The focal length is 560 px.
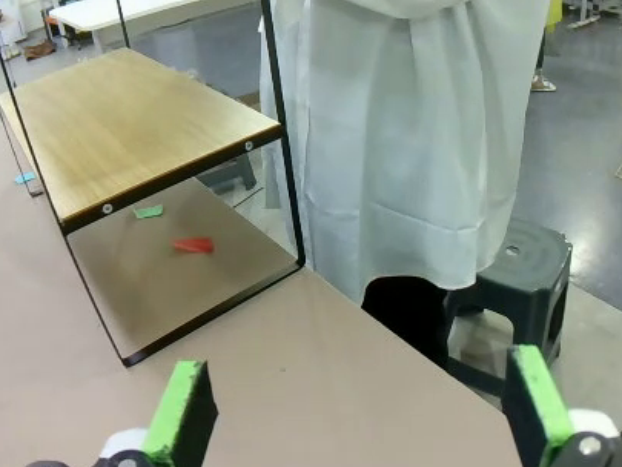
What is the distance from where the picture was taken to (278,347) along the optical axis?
1.587ft

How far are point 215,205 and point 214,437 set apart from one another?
1.095 feet

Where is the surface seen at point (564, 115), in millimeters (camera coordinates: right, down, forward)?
(1292, -592, 2576)

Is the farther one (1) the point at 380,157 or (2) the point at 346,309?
(1) the point at 380,157

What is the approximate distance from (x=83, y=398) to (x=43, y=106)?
1.109ft

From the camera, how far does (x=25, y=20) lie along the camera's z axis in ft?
16.38

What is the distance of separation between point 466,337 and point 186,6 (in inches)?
55.18

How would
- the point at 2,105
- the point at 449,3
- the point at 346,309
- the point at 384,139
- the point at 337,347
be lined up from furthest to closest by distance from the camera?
1. the point at 2,105
2. the point at 384,139
3. the point at 346,309
4. the point at 337,347
5. the point at 449,3

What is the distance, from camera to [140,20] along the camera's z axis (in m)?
1.70

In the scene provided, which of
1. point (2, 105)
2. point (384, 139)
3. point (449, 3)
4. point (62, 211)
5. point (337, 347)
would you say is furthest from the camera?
point (2, 105)

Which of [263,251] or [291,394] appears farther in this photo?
[263,251]

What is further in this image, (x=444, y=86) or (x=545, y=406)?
(x=444, y=86)

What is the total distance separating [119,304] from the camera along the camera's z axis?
1.798 ft

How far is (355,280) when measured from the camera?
0.67 meters

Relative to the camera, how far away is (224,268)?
579mm

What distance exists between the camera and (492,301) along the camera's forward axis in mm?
1183

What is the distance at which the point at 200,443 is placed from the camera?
0.412ft

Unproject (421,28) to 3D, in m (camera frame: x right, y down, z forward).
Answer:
(0.099, -0.185, 0.470)

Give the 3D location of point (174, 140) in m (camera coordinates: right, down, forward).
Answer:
(-0.119, -0.080, 0.466)

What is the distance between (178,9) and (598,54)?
2.88m

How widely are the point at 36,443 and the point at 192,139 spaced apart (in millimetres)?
299

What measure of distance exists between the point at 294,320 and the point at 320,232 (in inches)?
6.75

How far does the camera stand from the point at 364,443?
0.40 metres
